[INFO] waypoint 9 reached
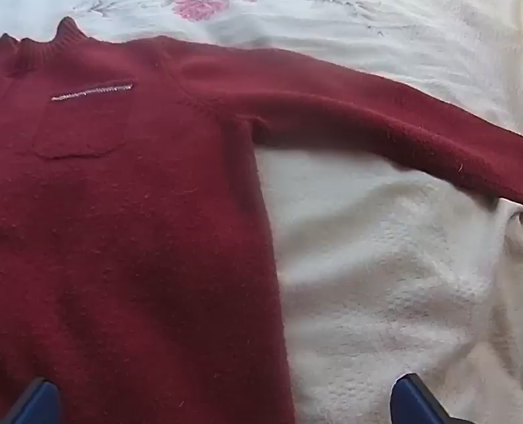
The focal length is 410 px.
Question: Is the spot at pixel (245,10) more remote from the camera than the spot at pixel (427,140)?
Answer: Yes

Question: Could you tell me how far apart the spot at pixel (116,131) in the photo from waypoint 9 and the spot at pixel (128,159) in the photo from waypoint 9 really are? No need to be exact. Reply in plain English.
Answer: In the real scene, the spot at pixel (116,131) in the photo from waypoint 9 and the spot at pixel (128,159) in the photo from waypoint 9 are separated by 4 cm, point to point.

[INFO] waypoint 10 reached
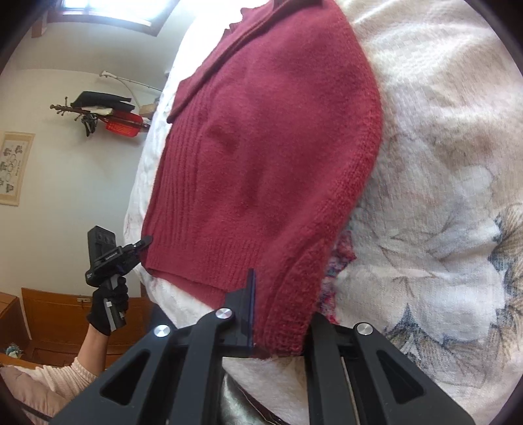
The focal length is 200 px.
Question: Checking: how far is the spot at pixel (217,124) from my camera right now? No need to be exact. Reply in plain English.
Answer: The estimated depth of the spot at pixel (217,124) from the camera is 23 cm.

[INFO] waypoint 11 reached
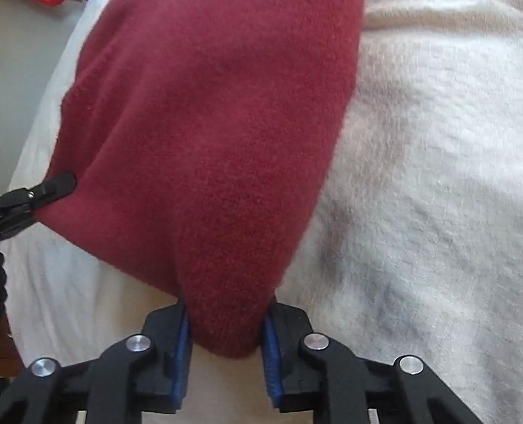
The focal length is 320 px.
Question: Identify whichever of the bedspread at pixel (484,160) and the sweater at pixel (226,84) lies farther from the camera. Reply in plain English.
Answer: Of the bedspread at pixel (484,160) and the sweater at pixel (226,84), the camera is farther from the sweater.

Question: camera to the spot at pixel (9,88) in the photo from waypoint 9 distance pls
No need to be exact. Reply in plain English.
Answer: Seen from the camera, the spot at pixel (9,88) in the photo from waypoint 9 lies at a depth of 37 cm.

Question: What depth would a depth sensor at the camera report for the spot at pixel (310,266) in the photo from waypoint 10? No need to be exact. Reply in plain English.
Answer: The camera sees the spot at pixel (310,266) in the photo from waypoint 10 at a depth of 8 cm.

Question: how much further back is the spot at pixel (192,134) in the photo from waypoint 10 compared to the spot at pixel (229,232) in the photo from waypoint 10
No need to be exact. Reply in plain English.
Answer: Taking the spot at pixel (229,232) in the photo from waypoint 10 as the reference, the spot at pixel (192,134) in the photo from waypoint 10 is farther away by 10 cm.

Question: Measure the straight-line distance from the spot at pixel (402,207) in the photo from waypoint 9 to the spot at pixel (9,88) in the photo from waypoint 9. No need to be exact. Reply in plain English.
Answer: The actual distance between the spot at pixel (402,207) in the photo from waypoint 9 and the spot at pixel (9,88) in the photo from waypoint 9 is close to 41 cm.

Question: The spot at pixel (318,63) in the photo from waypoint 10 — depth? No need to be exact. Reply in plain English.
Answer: From where the picture was taken, the spot at pixel (318,63) in the photo from waypoint 10 is about 12 cm away.

